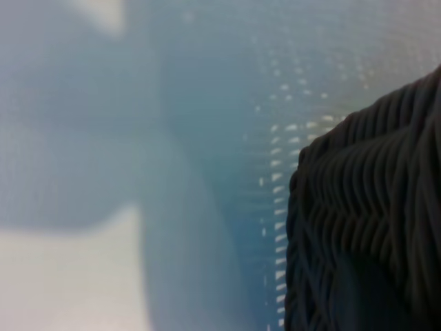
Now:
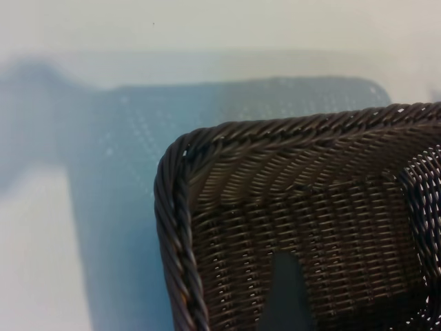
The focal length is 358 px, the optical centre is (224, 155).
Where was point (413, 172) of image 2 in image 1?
out of view
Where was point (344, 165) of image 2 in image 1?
out of view
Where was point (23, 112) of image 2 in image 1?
out of view
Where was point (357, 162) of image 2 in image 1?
out of view
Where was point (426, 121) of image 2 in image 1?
out of view
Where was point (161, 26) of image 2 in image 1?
out of view
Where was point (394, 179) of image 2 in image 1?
out of view
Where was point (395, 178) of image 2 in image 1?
out of view
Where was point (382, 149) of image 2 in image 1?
out of view
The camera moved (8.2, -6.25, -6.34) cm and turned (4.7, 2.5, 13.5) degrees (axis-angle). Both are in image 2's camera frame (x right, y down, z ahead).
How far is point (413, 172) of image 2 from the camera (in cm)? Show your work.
Same point in image 1: out of view, so can't triangulate
Estimated depth ≈ 42.1 cm
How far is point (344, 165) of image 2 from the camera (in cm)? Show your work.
Same point in image 1: out of view, so can't triangulate
Estimated depth ≈ 34.6 cm
